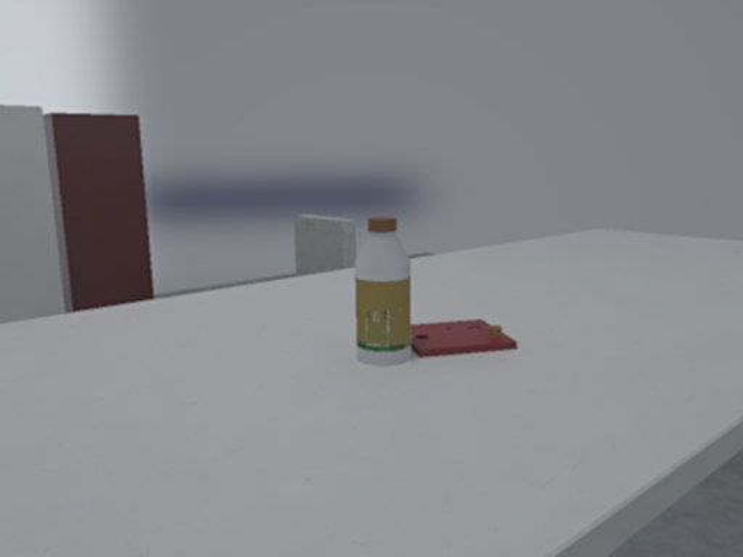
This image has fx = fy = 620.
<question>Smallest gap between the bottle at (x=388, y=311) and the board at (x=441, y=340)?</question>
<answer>0.7 cm</answer>
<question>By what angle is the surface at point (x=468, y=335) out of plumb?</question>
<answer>90°</answer>
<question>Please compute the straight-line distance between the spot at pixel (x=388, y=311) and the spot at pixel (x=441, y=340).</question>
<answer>9.6 cm</answer>
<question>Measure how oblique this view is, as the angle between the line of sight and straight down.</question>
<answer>79°</answer>
